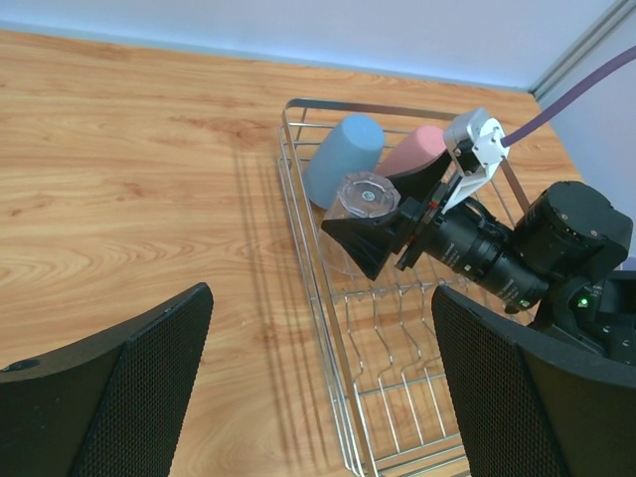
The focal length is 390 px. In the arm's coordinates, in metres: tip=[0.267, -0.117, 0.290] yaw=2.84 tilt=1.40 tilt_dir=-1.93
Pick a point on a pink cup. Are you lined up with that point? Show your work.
Pink cup: pixel (415, 154)
Where the gripper would land if it went straight down: (231, 398)
Gap right in the image: about 0.163 m
Gap up in the image: about 0.258 m
Image right, in the arm's axes = (cos(yaw), sin(yaw)) = (cos(2.84), sin(2.84)) = (-0.955, 0.297)
Image up, in the arm's axes = (-sin(yaw), cos(yaw)) = (-0.297, -0.955)
Move = gap right * image right + gap up * image up = 0.163 * (-0.955, 0.297) + 0.258 * (-0.297, -0.955) = (-0.232, -0.198) m
Goal = tip + move = (0.267, -0.117) + (-0.232, -0.198) = (0.035, -0.315) m
Length of the move = sqrt((-0.232)^2 + (-0.198)^2) = 0.305 m
Lined up (within 0.02 m)? 0.305 >= 0.02, so no
